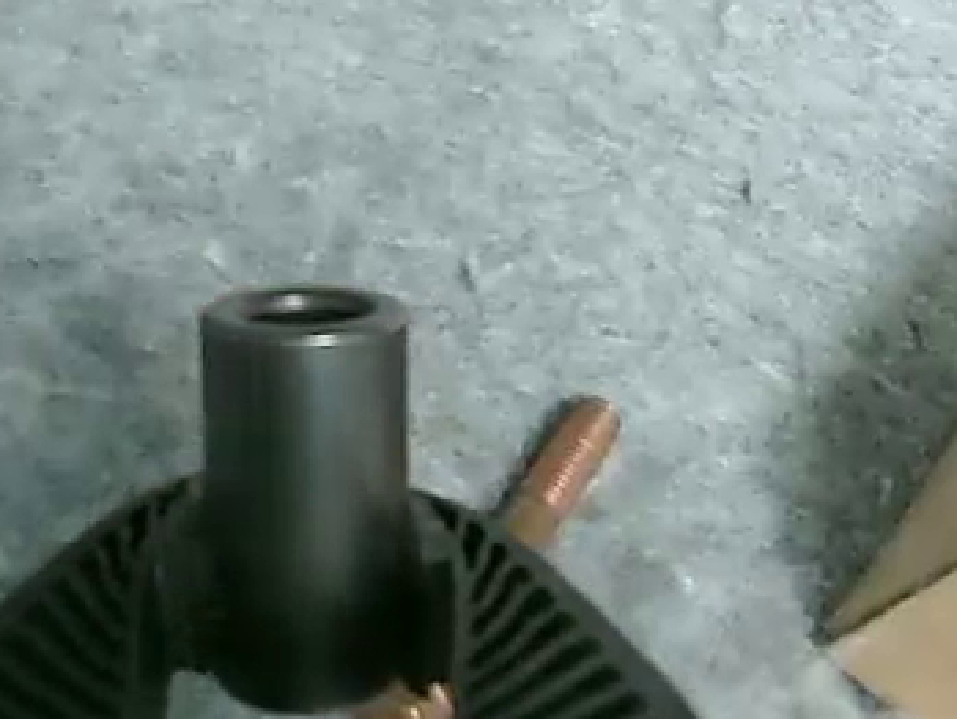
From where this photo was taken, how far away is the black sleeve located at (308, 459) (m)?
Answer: Roughly 0.110 m from the viewpoint.
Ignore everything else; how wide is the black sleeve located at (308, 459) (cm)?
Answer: Somewhere near 2.0 cm.
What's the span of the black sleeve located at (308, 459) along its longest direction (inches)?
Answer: 1.5 in.
